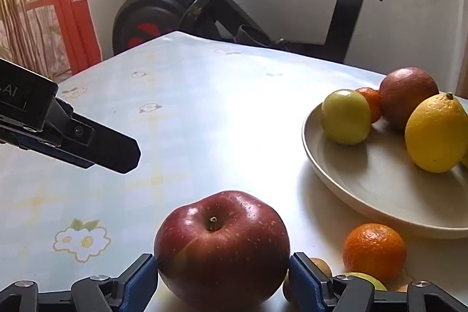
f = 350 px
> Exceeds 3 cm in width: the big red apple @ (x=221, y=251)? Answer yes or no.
Yes.
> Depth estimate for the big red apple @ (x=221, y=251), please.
13 cm.
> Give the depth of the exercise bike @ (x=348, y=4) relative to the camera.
69 cm.
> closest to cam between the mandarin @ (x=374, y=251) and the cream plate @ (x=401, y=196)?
The mandarin.
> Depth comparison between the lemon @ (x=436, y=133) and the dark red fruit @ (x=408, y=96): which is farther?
The dark red fruit.
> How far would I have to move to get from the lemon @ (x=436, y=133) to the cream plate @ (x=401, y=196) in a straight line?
5 cm.
